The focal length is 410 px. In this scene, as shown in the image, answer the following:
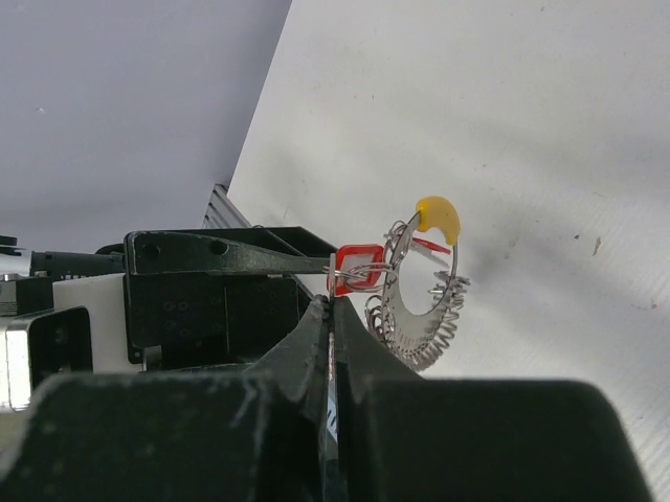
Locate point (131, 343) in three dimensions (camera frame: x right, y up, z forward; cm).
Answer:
(-10.8, -4.7, 21.4)

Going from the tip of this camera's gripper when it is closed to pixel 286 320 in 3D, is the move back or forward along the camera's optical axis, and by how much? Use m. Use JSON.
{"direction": "forward", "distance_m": 0.103}

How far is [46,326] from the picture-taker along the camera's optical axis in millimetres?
180

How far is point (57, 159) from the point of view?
66.7 cm

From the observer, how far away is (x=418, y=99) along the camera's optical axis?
466 mm

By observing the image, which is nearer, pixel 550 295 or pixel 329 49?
pixel 550 295

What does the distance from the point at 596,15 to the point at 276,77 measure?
1.642 feet

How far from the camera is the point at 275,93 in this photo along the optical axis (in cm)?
70.2

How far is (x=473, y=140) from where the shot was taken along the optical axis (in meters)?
0.408

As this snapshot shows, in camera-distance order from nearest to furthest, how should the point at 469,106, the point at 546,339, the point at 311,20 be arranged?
the point at 546,339 < the point at 469,106 < the point at 311,20

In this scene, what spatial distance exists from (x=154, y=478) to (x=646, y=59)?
0.404 meters

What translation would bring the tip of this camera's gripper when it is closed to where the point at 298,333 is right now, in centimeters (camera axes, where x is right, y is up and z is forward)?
(-0.8, -0.2, -4.6)

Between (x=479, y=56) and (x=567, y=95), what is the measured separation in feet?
0.348

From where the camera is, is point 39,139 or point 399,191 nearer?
point 399,191

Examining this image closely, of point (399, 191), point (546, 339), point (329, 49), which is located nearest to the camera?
point (546, 339)

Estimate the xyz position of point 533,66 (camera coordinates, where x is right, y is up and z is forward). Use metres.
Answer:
(0.180, 0.171, 0.368)

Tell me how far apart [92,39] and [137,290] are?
592mm

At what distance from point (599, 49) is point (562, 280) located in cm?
19.1

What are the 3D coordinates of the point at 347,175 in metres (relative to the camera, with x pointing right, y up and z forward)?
(0.014, 0.106, 0.547)

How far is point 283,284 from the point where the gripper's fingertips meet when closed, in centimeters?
11.1

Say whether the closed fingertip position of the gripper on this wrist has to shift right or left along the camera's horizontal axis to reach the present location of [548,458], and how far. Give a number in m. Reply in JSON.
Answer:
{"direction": "right", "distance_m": 0.017}

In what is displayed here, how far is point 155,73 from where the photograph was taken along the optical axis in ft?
2.234

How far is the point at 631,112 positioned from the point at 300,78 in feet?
1.554

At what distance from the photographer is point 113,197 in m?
0.746

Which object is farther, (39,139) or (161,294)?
(39,139)

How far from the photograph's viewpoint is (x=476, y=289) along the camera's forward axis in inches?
15.50

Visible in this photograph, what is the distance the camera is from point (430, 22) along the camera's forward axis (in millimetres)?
460
